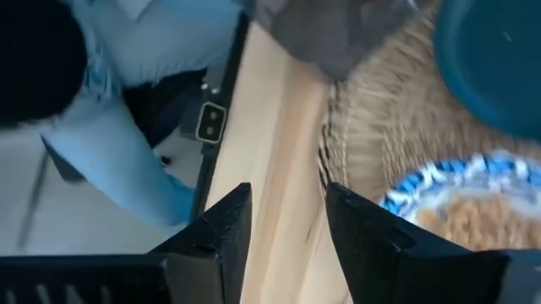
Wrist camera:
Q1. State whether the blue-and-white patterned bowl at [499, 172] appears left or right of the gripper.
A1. Right.

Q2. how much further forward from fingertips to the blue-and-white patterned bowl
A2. Roughly 0.090 metres.

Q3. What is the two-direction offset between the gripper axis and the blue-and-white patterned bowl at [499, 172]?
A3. Right by 0.160 metres / down by 0.029 metres.

